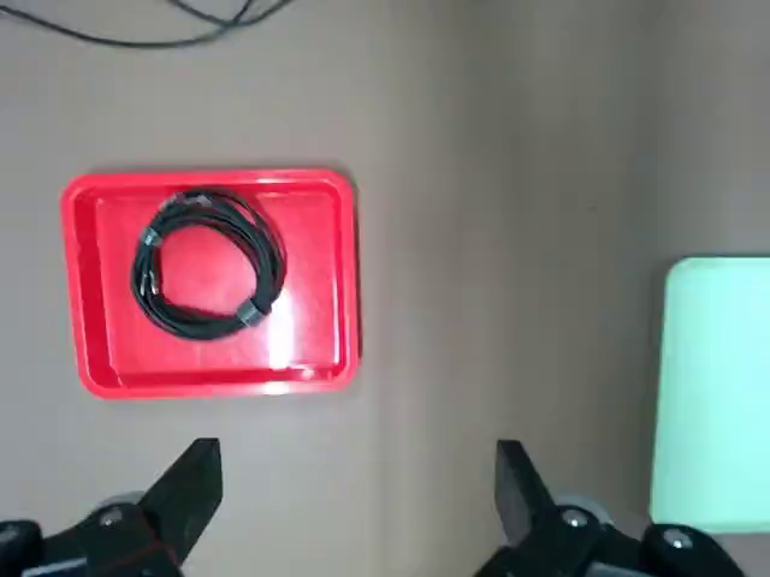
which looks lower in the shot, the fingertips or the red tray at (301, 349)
The fingertips.
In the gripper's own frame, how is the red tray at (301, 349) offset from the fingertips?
10.7 cm to the left; 7.2 cm down; 42.4 cm forward.
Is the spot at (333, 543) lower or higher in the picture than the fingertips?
Lower.
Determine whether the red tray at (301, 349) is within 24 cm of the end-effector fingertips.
Nope.
